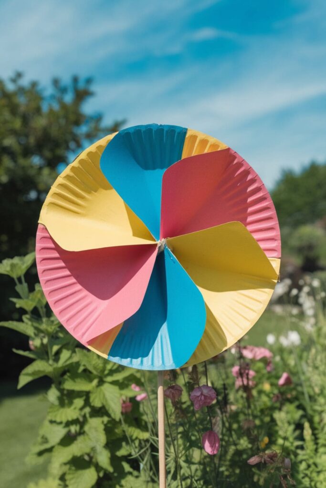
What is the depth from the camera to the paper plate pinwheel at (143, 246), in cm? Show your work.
Edge pixels: (153, 123), (153, 370)
True size across the line of sight ≈ 23.8 cm
Size in the image = 370 - 123 = 247 px
Focal length ≈ 910 px
Distance from the camera = focal length · true size / size in the image = 910 · 23.8 / 247 = 87.7 cm
